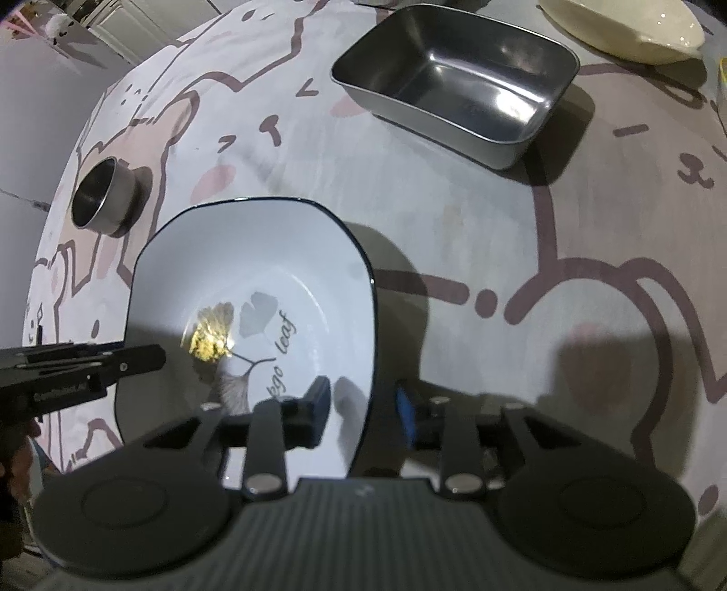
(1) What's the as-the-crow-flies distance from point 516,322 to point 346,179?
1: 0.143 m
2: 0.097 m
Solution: 1
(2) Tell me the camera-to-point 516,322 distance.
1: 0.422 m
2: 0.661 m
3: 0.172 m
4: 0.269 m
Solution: 3
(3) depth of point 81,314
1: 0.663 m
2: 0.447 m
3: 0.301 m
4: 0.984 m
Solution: 3
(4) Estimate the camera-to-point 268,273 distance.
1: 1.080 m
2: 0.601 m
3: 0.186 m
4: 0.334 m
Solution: 3
